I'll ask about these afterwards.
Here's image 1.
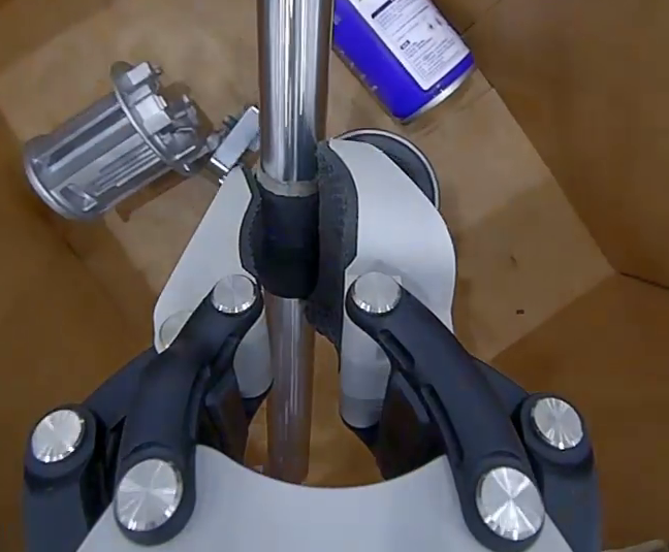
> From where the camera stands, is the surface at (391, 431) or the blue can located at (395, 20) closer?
surface at (391, 431)
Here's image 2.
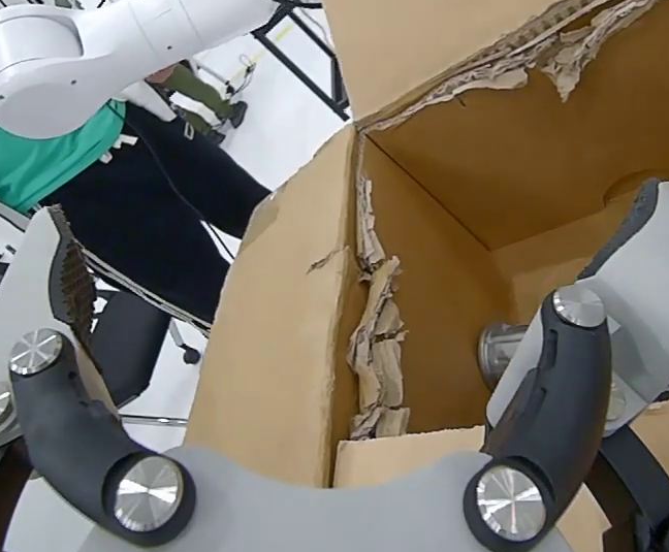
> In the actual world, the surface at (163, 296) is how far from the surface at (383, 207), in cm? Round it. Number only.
83
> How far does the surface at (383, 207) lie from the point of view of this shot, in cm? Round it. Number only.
27
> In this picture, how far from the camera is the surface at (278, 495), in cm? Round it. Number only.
7
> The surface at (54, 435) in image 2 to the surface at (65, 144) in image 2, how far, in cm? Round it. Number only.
84
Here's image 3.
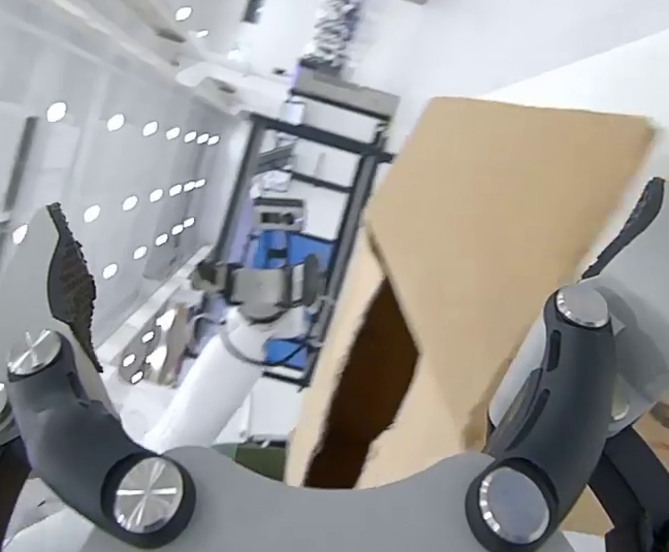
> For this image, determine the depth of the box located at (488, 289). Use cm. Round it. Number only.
17
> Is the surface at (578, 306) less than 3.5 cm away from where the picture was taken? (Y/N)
N
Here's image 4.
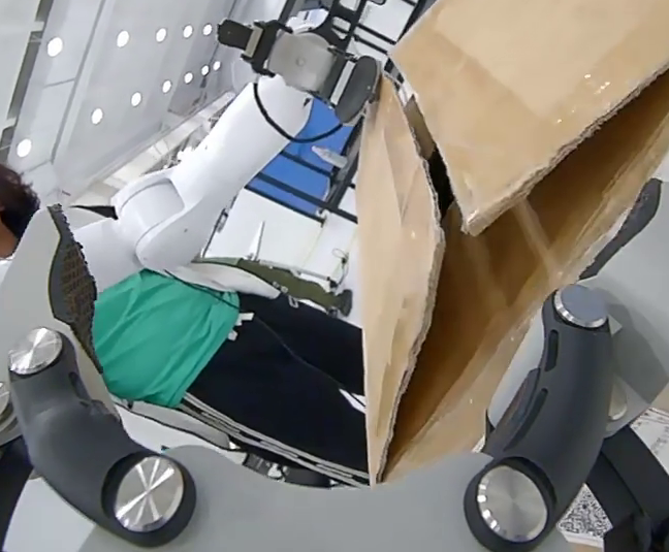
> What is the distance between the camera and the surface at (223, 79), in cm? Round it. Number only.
596
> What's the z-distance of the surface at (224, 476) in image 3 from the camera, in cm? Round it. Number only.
7
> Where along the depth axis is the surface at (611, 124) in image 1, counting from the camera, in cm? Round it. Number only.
17
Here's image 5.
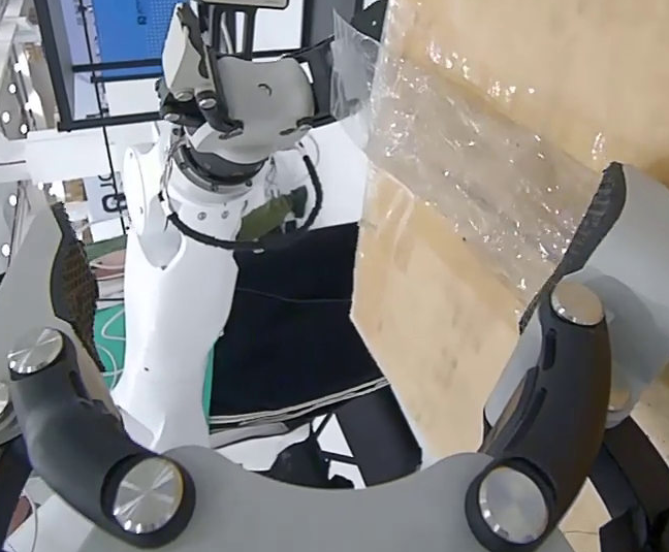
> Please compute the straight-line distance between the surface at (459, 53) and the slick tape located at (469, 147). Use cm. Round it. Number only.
3
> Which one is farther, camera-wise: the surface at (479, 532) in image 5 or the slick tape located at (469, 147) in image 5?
slick tape located at (469, 147) in image 5
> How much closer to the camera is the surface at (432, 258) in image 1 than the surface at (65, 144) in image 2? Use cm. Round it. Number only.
68
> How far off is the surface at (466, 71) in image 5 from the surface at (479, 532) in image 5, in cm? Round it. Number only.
11
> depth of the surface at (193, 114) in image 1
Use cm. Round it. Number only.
21
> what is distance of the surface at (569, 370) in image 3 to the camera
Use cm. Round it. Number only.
7
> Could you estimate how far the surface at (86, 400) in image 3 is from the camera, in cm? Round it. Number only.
8
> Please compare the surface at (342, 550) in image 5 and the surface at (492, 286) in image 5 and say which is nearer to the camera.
surface at (342, 550) in image 5
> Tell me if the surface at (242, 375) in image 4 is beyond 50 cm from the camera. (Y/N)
Y
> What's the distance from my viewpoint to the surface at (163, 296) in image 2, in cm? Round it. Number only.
101
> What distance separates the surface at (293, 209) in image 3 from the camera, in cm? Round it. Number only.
60
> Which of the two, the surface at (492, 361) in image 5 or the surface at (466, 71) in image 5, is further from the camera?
surface at (492, 361) in image 5
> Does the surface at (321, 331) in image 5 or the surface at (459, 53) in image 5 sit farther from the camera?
surface at (321, 331) in image 5
